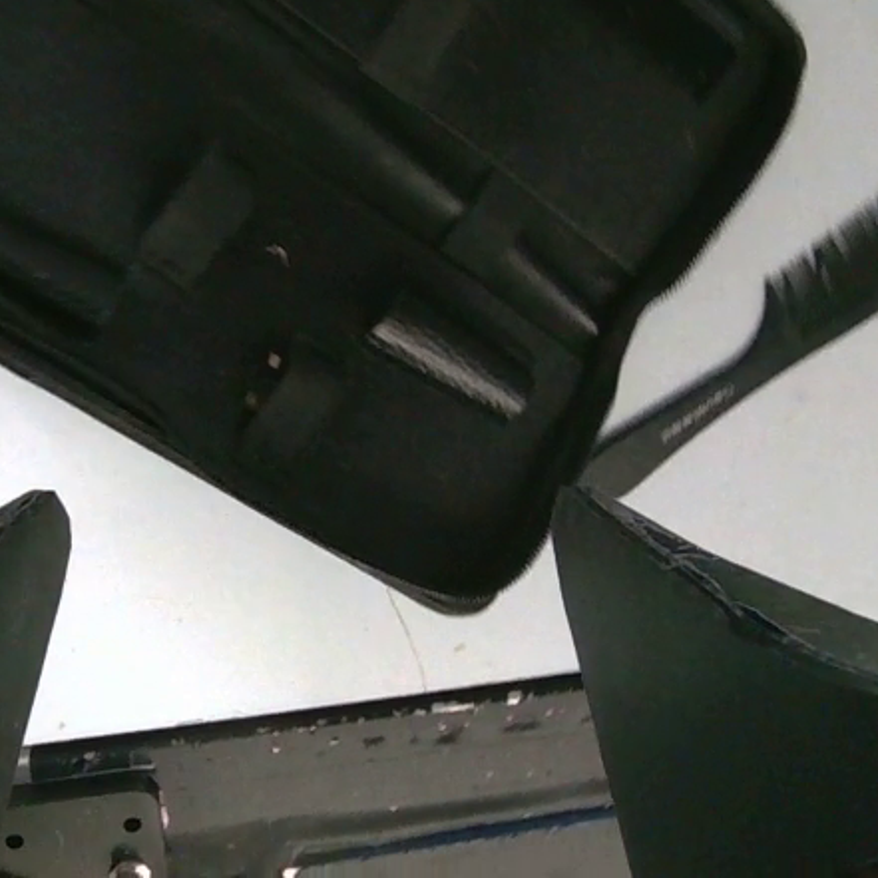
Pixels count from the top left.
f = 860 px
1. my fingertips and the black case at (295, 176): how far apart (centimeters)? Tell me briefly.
The black case lies roughly 12.5 centimeters from the fingertips.
